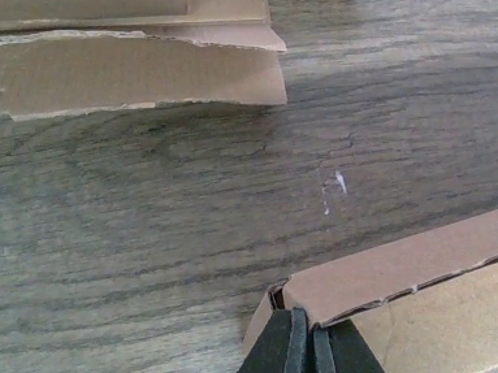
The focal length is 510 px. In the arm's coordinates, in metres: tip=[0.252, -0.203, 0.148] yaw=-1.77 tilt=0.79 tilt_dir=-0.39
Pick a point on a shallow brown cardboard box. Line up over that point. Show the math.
Shallow brown cardboard box: pixel (450, 302)
Where the gripper would land: (249, 335)
Gap right in the image ≈ 0.028 m
Gap up in the image ≈ 0.006 m
Image right, in the arm's axes = (cos(yaw), sin(yaw)) = (cos(-1.77), sin(-1.77)) = (-0.198, -0.980)
Image up, in the arm's axes = (-sin(yaw), cos(yaw)) = (0.980, -0.198)
Move = gap right · image right + gap up · image up = 0.028 · (-0.198, -0.980) + 0.006 · (0.980, -0.198) = (0.000, -0.029) m
Target = tip + move = (0.252, -0.203) + (0.000, -0.029) = (0.252, -0.232) m
Length of the move = √(0.000² + (-0.029)²) = 0.029 m
Lined up to begin with (within 0.02 m)? 0.029 ≥ 0.02, so no
